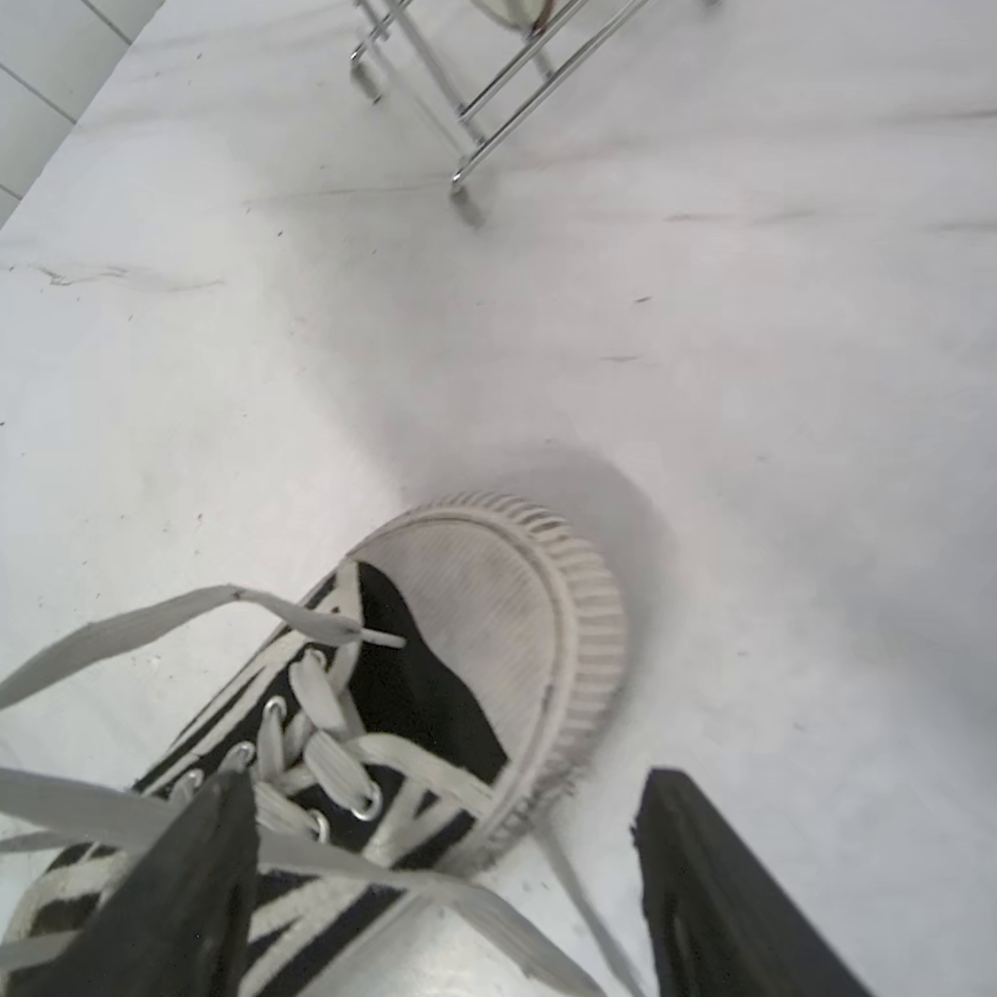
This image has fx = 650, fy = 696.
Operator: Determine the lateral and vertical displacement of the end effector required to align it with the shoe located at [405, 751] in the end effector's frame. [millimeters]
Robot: left: 12, down: 59
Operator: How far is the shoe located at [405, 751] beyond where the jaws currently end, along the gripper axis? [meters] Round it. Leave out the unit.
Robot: 0.06
